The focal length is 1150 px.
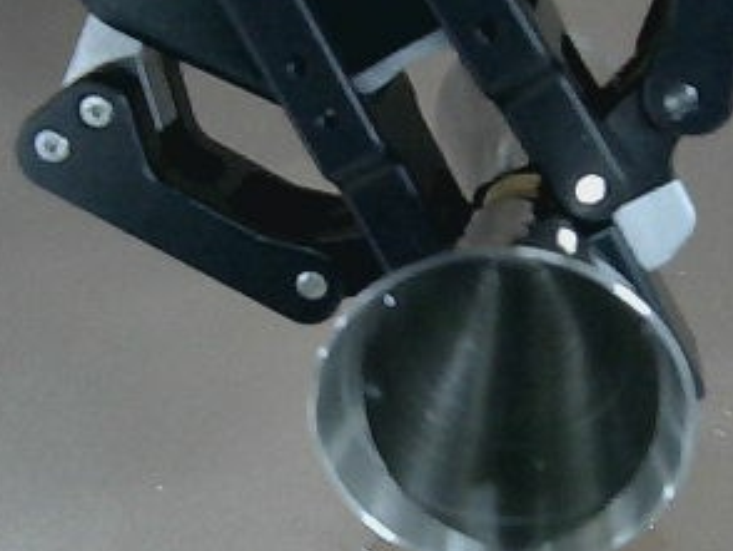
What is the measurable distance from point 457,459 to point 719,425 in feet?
0.59

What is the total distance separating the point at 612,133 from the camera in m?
0.18

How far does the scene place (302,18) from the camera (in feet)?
0.58

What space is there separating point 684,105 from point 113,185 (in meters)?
0.09

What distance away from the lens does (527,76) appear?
6.87 inches

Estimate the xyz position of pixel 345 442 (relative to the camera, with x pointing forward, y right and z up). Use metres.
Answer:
(0.168, -0.003, -0.024)

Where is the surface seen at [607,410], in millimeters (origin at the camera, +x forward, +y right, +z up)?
(163, 34, -19)

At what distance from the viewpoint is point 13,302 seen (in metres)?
0.37

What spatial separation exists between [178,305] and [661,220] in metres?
0.20

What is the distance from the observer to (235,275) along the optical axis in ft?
0.65

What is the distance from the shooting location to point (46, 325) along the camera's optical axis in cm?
37.1

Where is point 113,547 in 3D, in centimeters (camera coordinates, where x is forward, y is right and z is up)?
(37.1, -8.1, -8.7)

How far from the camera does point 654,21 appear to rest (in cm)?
17.8

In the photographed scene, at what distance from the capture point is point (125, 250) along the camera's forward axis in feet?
1.19

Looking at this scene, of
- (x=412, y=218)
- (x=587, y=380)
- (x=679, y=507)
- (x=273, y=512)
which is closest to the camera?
(x=587, y=380)

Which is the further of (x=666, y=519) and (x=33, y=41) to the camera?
(x=33, y=41)

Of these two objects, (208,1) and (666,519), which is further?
(666,519)

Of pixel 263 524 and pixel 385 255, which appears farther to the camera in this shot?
pixel 263 524

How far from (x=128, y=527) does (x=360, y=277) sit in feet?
0.67

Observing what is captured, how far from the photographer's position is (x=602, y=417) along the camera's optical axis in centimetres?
16.3

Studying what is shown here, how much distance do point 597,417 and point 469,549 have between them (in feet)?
0.09

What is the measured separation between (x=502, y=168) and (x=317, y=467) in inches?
7.05

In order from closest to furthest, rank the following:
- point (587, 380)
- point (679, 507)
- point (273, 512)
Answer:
point (587, 380), point (679, 507), point (273, 512)
